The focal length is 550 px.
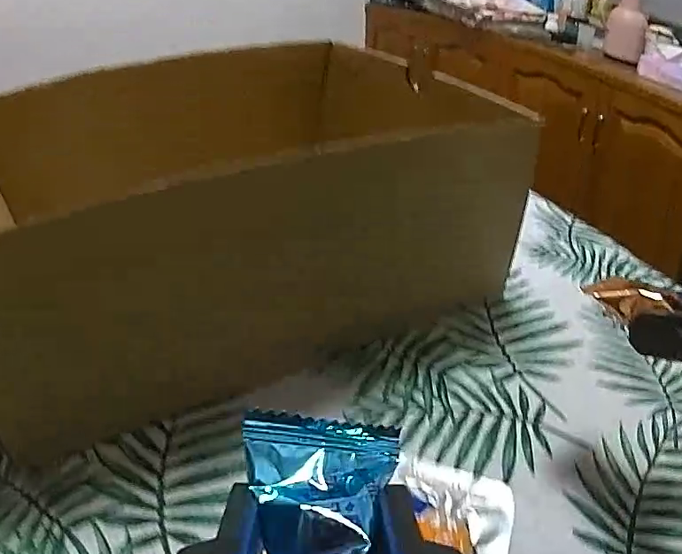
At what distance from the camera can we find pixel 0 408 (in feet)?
0.628

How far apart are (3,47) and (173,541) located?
191.6 centimetres

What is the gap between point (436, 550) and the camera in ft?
0.297

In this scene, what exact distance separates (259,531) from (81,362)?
5.40 inches

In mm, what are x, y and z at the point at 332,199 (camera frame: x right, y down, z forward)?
(-3, -33, 230)

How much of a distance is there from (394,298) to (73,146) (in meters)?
0.265

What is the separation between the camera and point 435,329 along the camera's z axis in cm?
31.7

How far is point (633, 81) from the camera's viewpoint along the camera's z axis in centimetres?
125.4

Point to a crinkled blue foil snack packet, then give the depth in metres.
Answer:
(313, 543), 0.103 metres

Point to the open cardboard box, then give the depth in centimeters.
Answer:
(229, 251), 21.7 centimeters

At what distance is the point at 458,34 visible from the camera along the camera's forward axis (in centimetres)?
176.2

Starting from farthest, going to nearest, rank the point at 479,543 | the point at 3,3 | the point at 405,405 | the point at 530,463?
the point at 3,3 → the point at 405,405 → the point at 530,463 → the point at 479,543

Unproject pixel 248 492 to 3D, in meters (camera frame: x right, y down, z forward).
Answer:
(-0.020, 0.045, 0.108)

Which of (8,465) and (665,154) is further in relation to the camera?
(665,154)

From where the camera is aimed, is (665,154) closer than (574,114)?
Yes

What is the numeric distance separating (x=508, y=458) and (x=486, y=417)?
0.090 feet

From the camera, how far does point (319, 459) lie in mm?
116

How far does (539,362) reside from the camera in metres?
0.299

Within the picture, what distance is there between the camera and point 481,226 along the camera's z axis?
0.297 m
